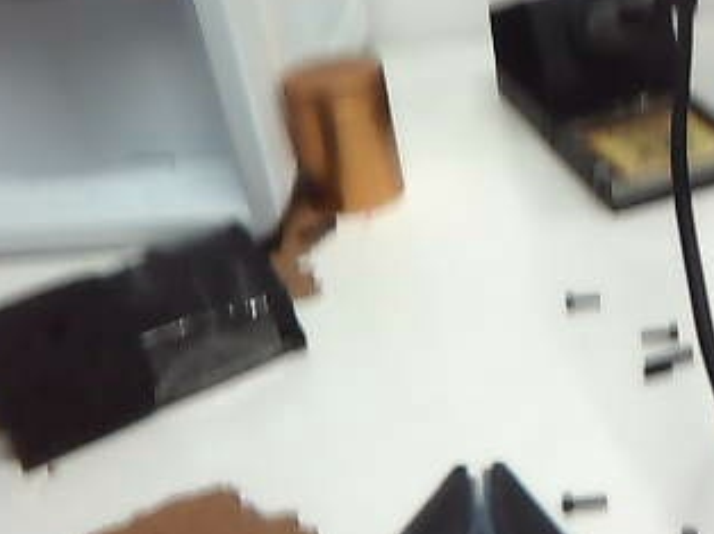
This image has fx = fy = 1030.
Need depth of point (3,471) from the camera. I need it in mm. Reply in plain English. Seen from the camera, point (3,471) lies at a depth of 369 mm.
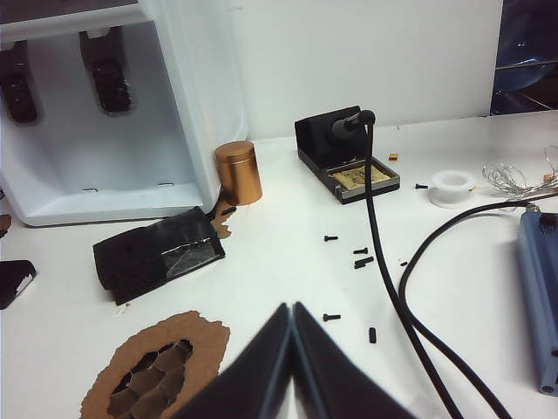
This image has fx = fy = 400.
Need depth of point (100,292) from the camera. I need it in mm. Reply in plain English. Seen from the camera, point (100,292) lies at a depth of 368 mm.
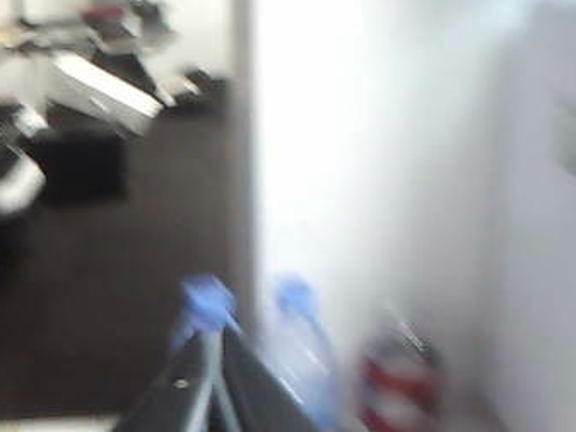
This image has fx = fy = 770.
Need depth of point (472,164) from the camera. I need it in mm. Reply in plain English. Seen from the camera, point (472,164) lies at a depth of 674 mm.
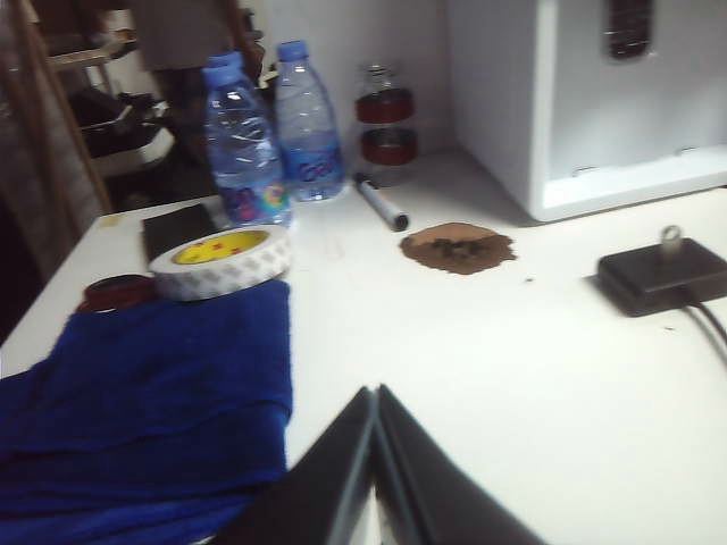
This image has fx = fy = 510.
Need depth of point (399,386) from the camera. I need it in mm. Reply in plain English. Seen from the camera, point (399,386) lies at a depth of 326 mm.
